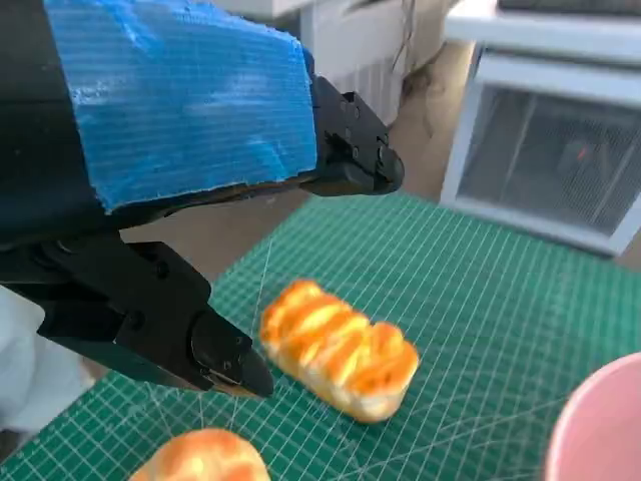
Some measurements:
Operator: Answer this for the image: the round bun at x=201, y=460 closer to the camera than the spot at pixel x=432, y=216? Return a boolean.
Robot: true
Operator: Quick one: depth of the long striped bread roll at x=340, y=349, in inches? Number only.
Robot: 9.6
Operator: Between the spot at pixel x=622, y=326 and the long striped bread roll at x=340, y=349, how far is it, in inches? Number only.
Robot: 9.2
Operator: Work out how far the spot at pixel x=578, y=163 is from the spot at pixel x=382, y=301. In inches, please. Number only.
Robot: 47.0
Operator: What's the spatial distance between the round bun at x=201, y=460 and the spot at pixel x=596, y=150, in inches? Number only.
Robot: 53.8
